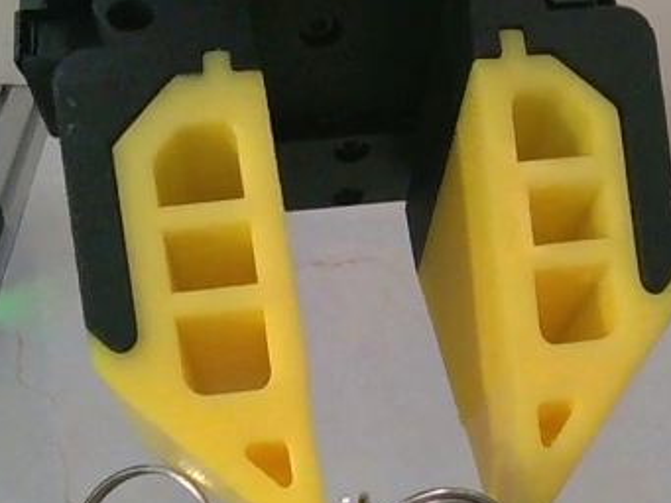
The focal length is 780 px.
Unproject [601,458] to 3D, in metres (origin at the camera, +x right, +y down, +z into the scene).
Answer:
(0.138, 0.108, 0.391)

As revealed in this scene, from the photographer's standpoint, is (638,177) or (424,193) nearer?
(638,177)

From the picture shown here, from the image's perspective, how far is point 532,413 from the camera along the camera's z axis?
97 millimetres

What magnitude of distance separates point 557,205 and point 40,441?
0.322m

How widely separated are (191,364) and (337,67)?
0.192 ft

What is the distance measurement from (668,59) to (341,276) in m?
0.468

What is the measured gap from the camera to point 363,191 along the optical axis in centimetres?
15.7

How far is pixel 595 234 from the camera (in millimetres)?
105

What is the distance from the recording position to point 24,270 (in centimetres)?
47.1

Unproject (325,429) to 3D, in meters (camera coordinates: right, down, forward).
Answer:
(-0.005, 0.091, 0.389)

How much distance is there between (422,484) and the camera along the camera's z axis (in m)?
0.364

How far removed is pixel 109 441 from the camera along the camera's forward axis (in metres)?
0.365

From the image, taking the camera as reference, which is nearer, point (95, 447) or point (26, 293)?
point (95, 447)

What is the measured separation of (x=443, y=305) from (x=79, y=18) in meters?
0.074

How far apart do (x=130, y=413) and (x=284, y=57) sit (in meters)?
0.062

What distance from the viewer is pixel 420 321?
474mm

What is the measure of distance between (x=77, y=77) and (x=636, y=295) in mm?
77

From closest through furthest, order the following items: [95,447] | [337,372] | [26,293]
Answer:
[95,447] → [337,372] → [26,293]

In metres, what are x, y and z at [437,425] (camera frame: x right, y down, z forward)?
(0.054, 0.092, 0.399)

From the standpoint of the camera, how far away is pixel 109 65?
0.098m

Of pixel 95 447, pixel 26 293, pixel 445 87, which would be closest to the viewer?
pixel 445 87

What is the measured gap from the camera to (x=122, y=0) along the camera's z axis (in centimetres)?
10.4

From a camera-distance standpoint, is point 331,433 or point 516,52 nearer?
point 516,52
